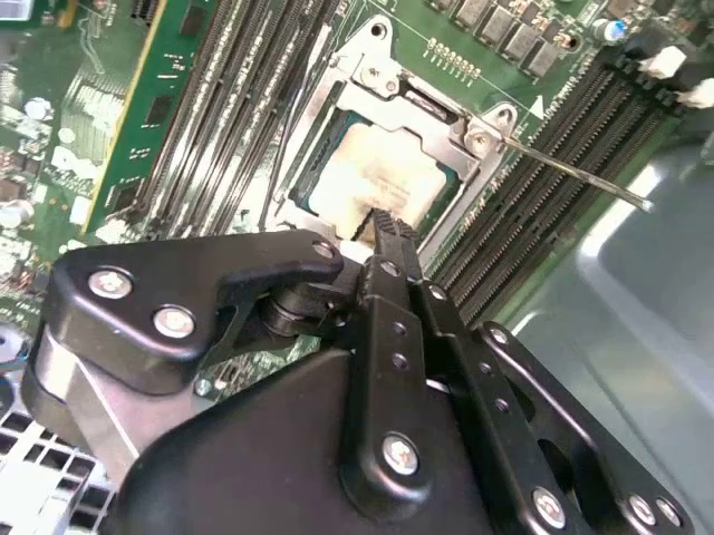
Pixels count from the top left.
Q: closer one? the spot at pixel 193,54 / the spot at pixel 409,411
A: The spot at pixel 409,411
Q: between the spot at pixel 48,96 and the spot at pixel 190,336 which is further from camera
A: The spot at pixel 48,96
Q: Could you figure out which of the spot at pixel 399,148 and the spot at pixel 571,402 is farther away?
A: The spot at pixel 399,148
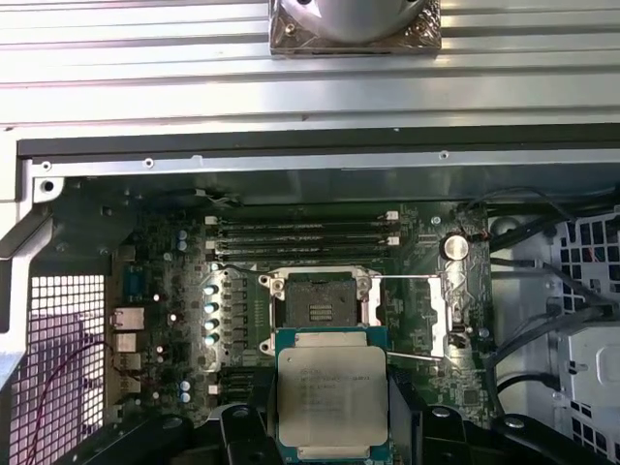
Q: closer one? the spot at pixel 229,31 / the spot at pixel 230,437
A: The spot at pixel 230,437
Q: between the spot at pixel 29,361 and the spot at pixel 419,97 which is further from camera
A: The spot at pixel 419,97
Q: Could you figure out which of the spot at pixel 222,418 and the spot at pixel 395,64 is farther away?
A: The spot at pixel 395,64
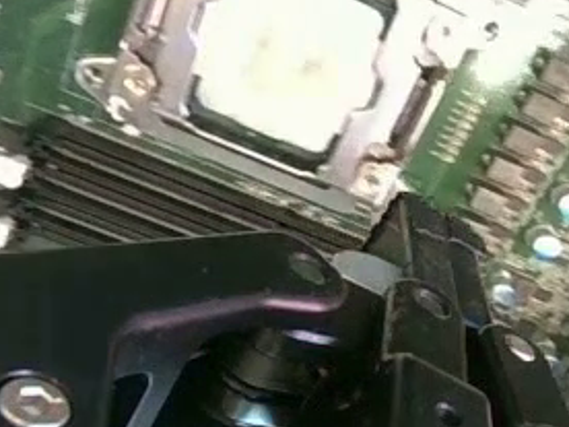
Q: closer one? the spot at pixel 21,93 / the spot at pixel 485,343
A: The spot at pixel 485,343
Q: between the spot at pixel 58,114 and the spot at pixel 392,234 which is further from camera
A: The spot at pixel 58,114
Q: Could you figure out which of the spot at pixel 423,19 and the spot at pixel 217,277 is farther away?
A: The spot at pixel 423,19
